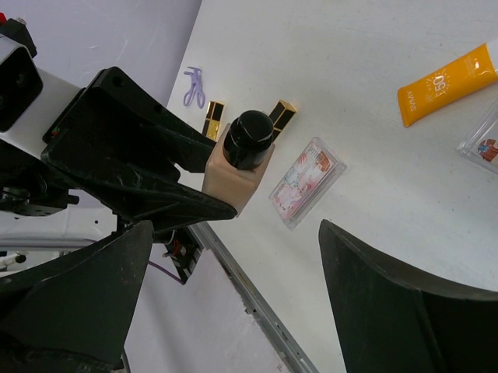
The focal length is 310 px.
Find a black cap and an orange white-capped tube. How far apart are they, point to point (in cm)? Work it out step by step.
Black cap: pixel (250, 136), depth ≈ 14.1 cm
Orange white-capped tube: pixel (472, 71), depth ≈ 26.6 cm
Offset in the image plane ≈ 21.2 cm
Depth offset = 26.6 − 14.1 = 12.5 cm
Distance = √(offset in the image plane² + depth offset²) = √(21.2² + 12.5²) = 24.6 cm
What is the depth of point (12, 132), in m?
0.188
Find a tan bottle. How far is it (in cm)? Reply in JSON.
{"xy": [239, 159], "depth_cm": 15.6}
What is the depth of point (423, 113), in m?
0.309
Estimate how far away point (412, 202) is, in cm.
31.4
